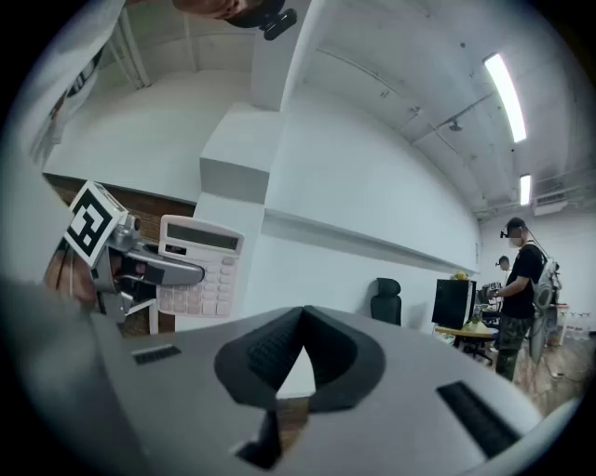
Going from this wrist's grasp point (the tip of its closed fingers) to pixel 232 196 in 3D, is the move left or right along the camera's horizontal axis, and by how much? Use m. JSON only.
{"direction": "left", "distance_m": 0.414}

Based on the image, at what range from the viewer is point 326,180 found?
3.289 ft

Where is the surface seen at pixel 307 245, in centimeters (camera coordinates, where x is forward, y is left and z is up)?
(107.2, -2.9, -8.3)

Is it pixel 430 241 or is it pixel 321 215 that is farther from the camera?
pixel 430 241

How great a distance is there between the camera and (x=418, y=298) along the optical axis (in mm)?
1489

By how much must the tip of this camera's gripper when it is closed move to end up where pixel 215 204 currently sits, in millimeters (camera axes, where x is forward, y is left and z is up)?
(619, 507, 234)

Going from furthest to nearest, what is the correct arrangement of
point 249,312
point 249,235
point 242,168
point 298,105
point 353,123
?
point 353,123
point 298,105
point 249,312
point 249,235
point 242,168

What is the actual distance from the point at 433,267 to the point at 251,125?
2782 mm

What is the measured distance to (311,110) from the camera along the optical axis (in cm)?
106.9

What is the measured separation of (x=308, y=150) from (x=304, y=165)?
153mm

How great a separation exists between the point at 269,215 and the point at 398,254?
1420 mm

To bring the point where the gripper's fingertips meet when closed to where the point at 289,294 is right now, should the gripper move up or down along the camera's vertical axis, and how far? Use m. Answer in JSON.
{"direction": "down", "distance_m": 0.384}

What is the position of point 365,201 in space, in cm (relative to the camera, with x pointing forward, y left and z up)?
(110.0, -51.4, 28.4)

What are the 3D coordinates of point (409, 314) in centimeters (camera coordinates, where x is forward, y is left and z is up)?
(140.1, -134.7, -102.3)

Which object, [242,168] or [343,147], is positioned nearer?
[242,168]

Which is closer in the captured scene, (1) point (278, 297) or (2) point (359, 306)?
(1) point (278, 297)

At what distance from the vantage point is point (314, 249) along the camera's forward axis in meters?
1.086

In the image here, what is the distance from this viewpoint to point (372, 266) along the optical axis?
1258 millimetres

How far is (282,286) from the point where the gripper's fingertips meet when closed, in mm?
939

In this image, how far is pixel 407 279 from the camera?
4.686 feet

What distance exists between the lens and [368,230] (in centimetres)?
107.2

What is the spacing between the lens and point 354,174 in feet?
3.618

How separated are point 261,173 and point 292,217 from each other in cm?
36.5

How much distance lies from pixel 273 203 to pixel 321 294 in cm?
78.2

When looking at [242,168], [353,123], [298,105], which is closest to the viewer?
[242,168]

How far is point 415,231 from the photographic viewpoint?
1309 mm

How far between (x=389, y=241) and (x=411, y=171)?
110.2 centimetres
